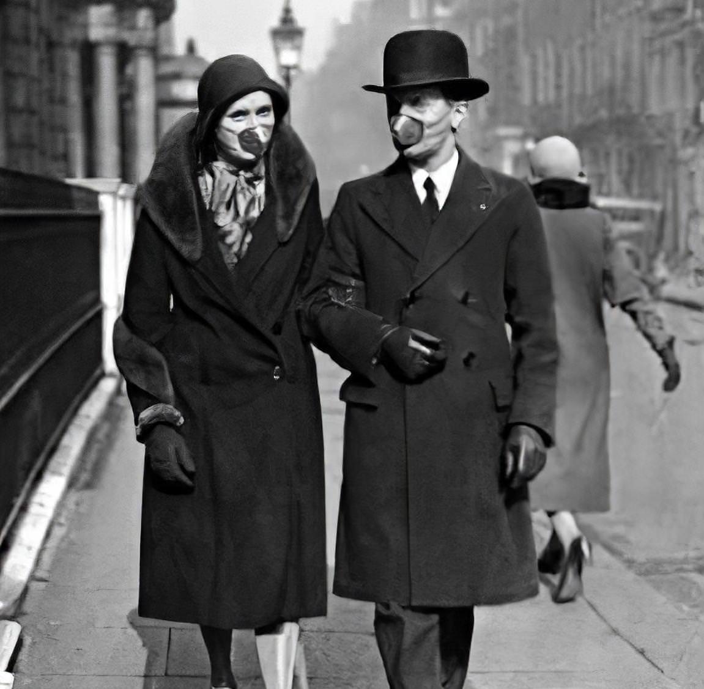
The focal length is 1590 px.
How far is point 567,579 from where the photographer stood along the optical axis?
6223mm

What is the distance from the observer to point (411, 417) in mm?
4164

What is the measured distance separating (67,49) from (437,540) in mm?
30011

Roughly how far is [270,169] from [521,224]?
0.72 meters

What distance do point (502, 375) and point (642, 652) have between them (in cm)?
172

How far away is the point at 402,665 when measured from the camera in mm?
4199

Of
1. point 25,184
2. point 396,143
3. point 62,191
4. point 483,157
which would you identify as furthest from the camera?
point 483,157

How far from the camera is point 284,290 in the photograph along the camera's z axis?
4.36 metres

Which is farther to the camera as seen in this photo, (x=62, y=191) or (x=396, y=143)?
(x=62, y=191)

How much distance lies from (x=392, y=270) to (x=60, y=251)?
19.2 ft

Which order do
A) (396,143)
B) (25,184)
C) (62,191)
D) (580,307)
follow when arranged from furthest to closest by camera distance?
(62,191), (25,184), (580,307), (396,143)

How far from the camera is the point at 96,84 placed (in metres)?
33.8

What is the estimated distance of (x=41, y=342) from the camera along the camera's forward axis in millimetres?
8453

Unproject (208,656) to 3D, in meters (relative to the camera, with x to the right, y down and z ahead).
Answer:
(-0.47, 1.02, 5.20)

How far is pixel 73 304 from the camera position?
34.9 ft

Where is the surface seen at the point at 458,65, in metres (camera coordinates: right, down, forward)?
(0.28, -0.72, 4.13)

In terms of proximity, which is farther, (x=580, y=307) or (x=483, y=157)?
(x=483, y=157)

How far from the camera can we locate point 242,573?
4320 millimetres

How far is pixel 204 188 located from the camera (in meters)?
4.35

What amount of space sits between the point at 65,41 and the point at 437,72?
97.7 ft

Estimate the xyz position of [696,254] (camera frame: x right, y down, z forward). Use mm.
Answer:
(6930, -1806, 31953)

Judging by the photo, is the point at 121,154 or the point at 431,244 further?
the point at 121,154

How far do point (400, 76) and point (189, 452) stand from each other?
117 centimetres
